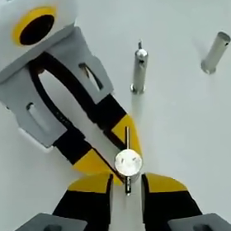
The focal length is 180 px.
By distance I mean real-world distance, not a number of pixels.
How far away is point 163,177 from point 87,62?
101 mm

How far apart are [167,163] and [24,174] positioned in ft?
0.53

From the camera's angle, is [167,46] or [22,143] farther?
[167,46]

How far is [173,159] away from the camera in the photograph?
0.590 ft

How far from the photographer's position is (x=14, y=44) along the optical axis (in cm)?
7.3

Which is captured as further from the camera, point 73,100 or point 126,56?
point 126,56

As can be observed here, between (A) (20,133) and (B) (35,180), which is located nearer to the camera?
(B) (35,180)

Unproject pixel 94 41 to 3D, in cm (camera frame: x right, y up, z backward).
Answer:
(-3.4, 11.7, -26.1)

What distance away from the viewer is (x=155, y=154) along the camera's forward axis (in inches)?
7.23

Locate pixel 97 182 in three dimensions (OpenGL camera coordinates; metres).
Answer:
(-0.011, -0.040, -0.099)

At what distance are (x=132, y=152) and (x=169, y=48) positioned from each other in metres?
0.19

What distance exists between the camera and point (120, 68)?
0.23 m

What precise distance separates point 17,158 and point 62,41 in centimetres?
15.0

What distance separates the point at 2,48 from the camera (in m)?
0.07

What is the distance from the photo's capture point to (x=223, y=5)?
0.32 m

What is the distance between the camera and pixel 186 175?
171 millimetres

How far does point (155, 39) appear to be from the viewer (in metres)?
0.26
